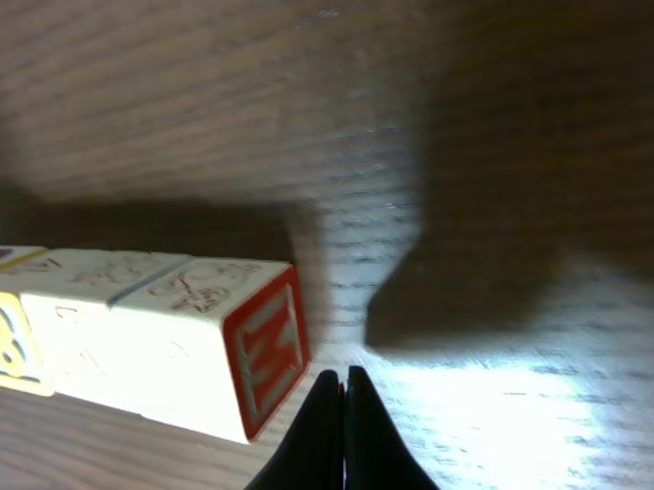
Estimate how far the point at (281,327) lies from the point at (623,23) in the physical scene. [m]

Straight-line distance, the point at (623,23) to the point at (281,327): 0.083 m.

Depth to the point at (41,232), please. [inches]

Looking through the camera, the point at (41,232) is about 5.5 in away.

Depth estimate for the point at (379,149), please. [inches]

The camera is separated from the point at (379,149) by 3.4 in.

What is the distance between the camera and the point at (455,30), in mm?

The distance between the lens and the point at (455,30) is 74 mm.

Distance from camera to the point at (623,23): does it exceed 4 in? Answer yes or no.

No

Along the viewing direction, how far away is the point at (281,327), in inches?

In this image, the depth of the point at (281,327) is roughly 3.9 in.

